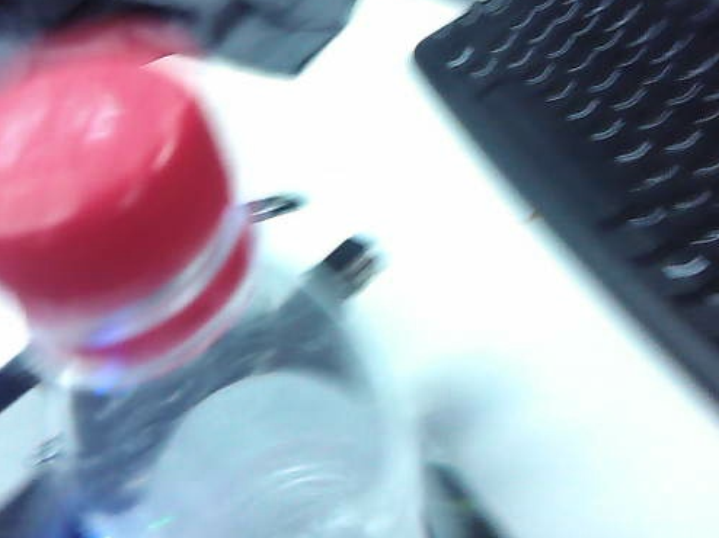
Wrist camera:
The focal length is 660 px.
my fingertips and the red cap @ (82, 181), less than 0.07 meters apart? yes
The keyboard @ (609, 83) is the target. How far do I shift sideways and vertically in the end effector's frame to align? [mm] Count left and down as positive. -160, 43
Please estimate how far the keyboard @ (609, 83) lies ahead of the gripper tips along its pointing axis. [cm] 27.2
